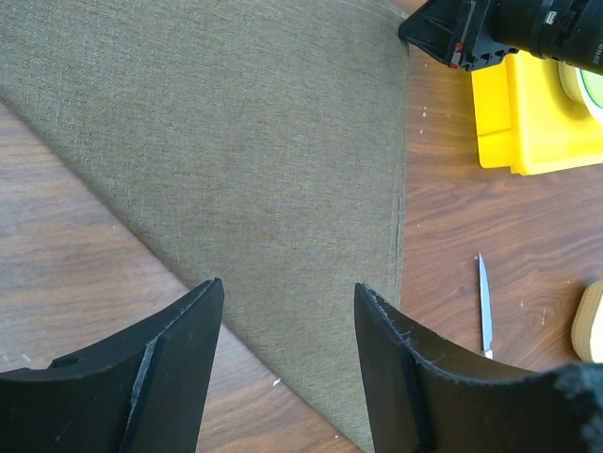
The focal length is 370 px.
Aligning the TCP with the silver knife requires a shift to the right.
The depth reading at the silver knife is 44.5 centimeters.
